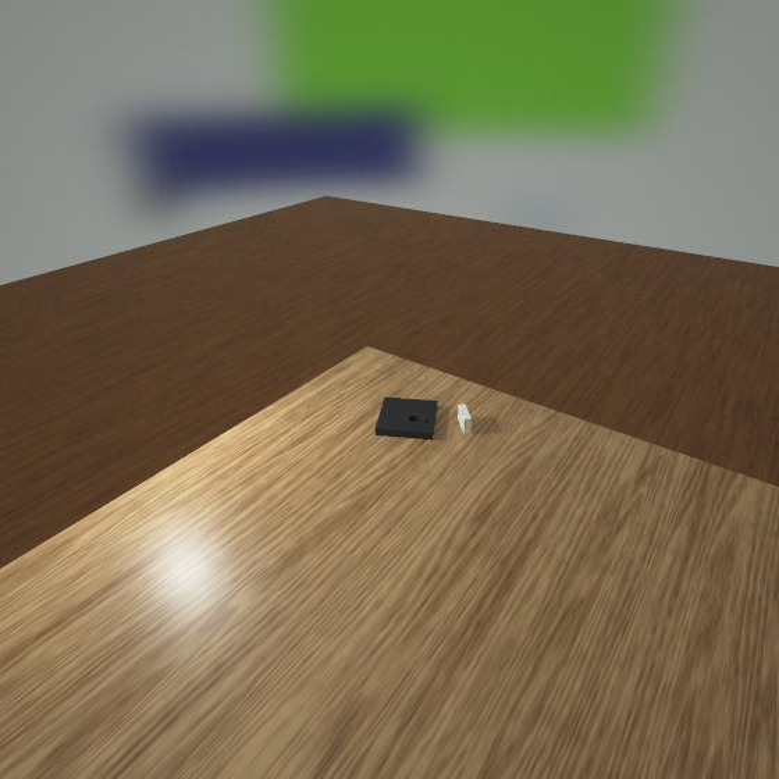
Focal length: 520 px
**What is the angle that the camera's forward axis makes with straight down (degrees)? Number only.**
58

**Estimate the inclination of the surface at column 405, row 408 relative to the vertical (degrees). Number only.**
90

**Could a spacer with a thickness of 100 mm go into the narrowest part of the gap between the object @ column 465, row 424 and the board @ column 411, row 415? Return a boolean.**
false

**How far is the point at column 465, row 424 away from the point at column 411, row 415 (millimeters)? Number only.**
117

